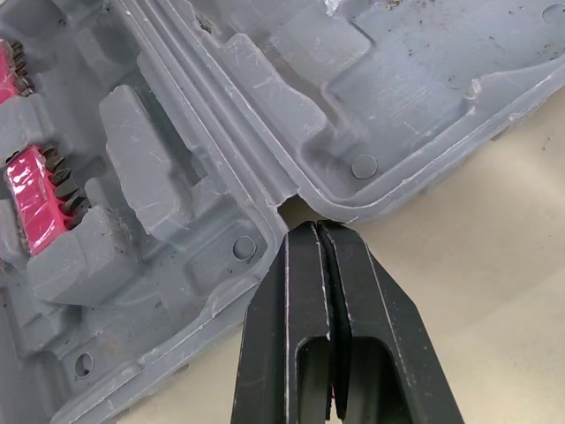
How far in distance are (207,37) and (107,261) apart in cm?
8.4

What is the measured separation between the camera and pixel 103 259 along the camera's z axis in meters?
0.113

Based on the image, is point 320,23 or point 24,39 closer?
point 320,23

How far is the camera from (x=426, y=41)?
0.109 meters

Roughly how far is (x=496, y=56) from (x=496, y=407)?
97mm

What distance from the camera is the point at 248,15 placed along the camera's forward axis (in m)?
0.134

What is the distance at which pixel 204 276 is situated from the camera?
0.109 meters

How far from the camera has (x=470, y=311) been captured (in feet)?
0.312

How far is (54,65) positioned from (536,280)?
0.685 ft

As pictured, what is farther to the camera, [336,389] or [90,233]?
[90,233]

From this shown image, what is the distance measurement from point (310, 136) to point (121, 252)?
0.235 ft

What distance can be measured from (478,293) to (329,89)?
76 millimetres

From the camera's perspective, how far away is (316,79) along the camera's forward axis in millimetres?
116

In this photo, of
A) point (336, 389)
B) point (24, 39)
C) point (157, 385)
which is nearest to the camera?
point (336, 389)

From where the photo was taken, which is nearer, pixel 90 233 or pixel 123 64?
pixel 90 233

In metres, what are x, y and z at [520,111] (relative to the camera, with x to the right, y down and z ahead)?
(0.056, -0.023, 0.080)

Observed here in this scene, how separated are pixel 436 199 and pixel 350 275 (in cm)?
5.1

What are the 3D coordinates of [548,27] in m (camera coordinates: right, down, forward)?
(0.077, -0.053, 0.100)

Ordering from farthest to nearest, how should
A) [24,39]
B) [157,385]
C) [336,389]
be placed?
[24,39], [157,385], [336,389]

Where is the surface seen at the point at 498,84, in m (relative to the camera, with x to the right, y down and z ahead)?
(0.053, -0.031, 0.084)

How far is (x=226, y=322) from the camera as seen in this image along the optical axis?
90mm

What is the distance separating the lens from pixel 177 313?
0.109 meters

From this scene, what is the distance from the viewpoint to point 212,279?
10.8 cm
